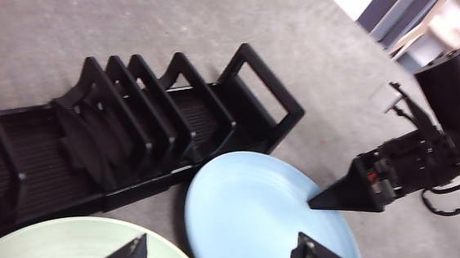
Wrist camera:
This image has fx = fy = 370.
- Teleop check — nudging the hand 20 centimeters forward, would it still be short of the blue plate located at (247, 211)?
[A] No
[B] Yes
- [B] Yes
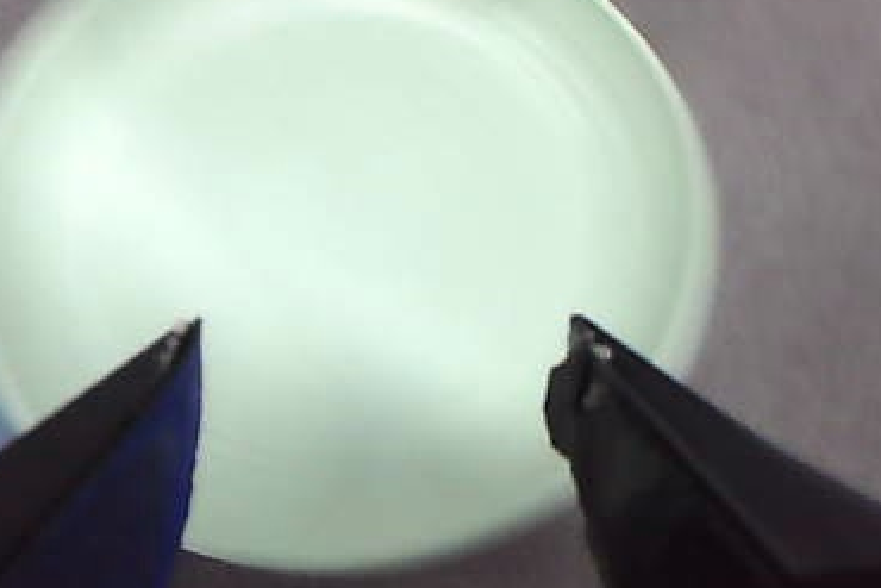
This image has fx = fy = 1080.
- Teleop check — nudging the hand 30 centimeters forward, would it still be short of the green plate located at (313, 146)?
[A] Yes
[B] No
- [B] No
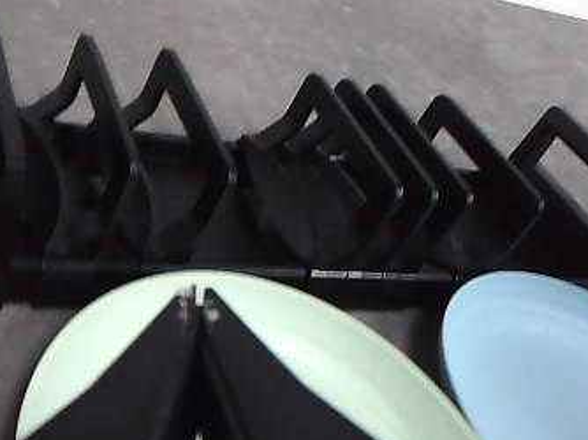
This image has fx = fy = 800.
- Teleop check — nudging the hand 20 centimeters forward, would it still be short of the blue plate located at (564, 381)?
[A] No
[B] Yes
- [B] Yes
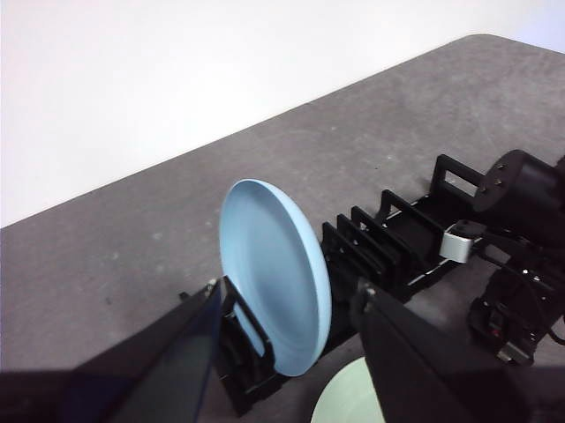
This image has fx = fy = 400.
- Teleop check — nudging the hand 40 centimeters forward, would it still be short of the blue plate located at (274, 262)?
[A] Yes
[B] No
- [B] No
